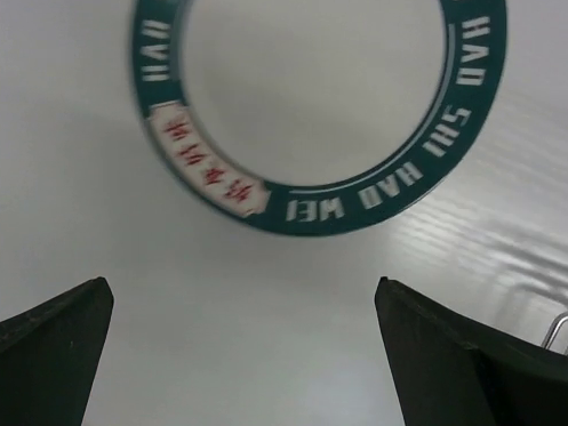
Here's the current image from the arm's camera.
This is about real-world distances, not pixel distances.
### The spot at pixel (245, 276) is how far from the spot at pixel (326, 143)?
about 8.3 cm

### What's the camera depth reading for the spot at pixel (93, 17)?
about 23.1 cm

### please estimate depth for the spot at pixel (253, 251)
about 24.0 cm

